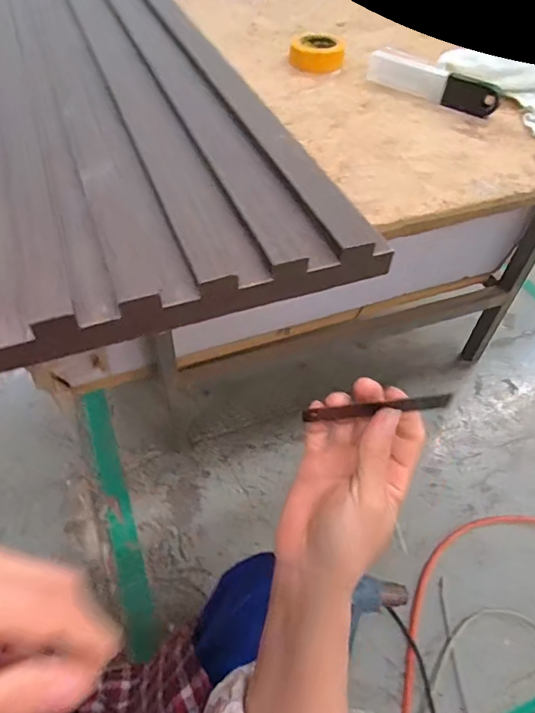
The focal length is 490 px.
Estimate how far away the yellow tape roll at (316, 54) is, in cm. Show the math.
Endpoints: (288, 54), (344, 54)
Real size: about 5.6 cm
Apparent size = 344 - 288 = 56 px
Distance from the camera = focal length * real size / apparent size = 490 * 5.6 / 56 = 49.0 cm
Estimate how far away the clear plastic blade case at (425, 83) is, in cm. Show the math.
Endpoints: (368, 61), (499, 105)
Real size: about 12.5 cm
Apparent size = sqrt((499 - 368)^2 + (105 - 61)^2) = 138 px
Distance from the camera = focal length * real size / apparent size = 490 * 12.5 / 138 = 44.4 cm
